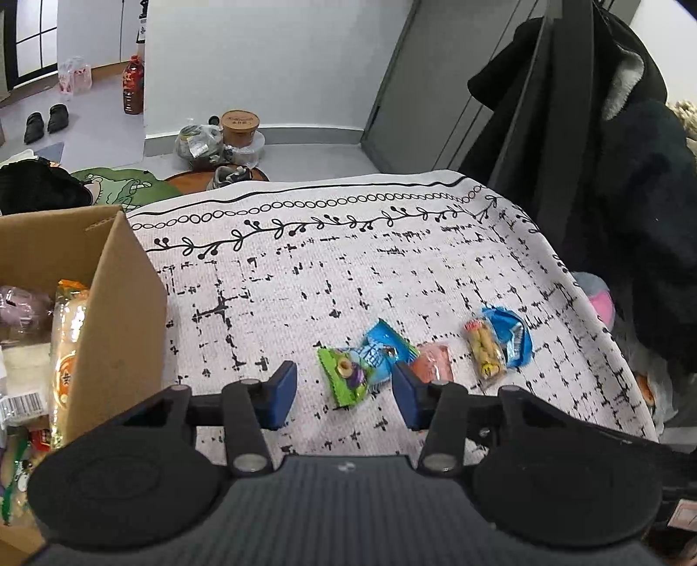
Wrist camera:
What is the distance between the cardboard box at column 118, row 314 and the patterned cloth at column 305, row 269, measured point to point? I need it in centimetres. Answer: 15.1
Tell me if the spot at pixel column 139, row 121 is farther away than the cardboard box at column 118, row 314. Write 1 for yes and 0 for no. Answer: 1
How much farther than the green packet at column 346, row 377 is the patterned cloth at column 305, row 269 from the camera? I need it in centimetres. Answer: 5.5
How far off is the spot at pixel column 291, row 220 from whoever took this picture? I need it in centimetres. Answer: 26.6
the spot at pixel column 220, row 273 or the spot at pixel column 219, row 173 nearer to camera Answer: spot at pixel column 220, row 273
